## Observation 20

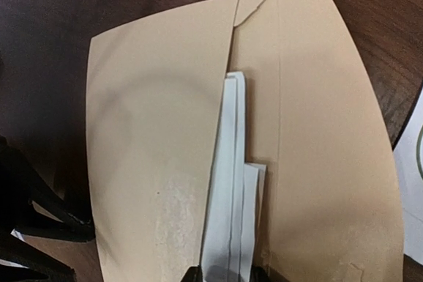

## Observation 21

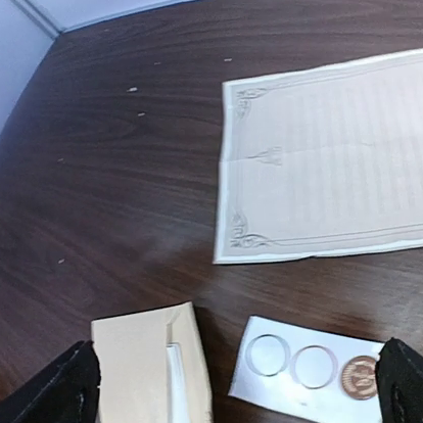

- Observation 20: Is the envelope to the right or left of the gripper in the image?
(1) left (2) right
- (2) right
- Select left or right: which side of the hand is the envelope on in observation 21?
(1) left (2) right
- (1) left
